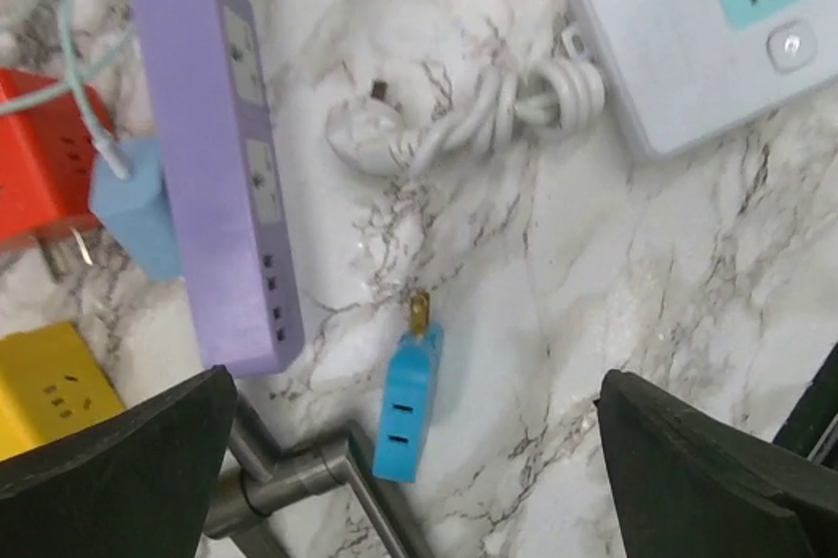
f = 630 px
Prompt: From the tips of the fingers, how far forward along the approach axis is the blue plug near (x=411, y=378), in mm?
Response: 49 mm

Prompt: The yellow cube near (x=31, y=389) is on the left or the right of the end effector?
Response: left

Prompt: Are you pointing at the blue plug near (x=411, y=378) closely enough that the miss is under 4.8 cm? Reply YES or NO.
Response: NO

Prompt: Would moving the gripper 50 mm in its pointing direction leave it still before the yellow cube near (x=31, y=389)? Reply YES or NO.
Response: YES

